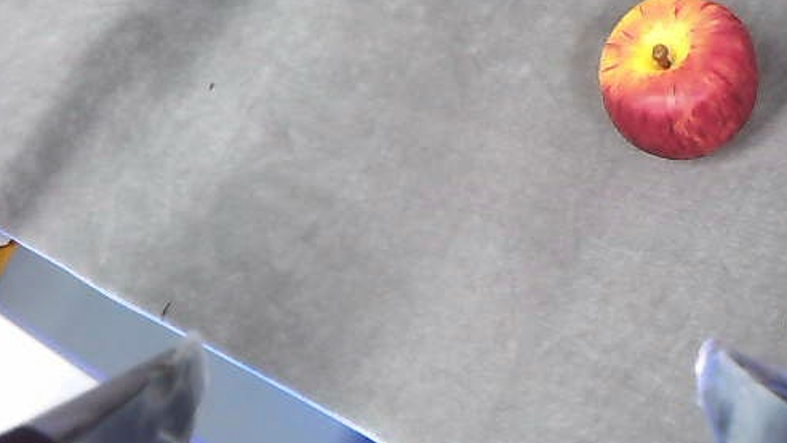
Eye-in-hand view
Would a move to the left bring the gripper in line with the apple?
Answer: nope
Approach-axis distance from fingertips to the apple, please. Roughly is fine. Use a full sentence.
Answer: The gripper's remaining advance to be level with the apple is 8 inches.
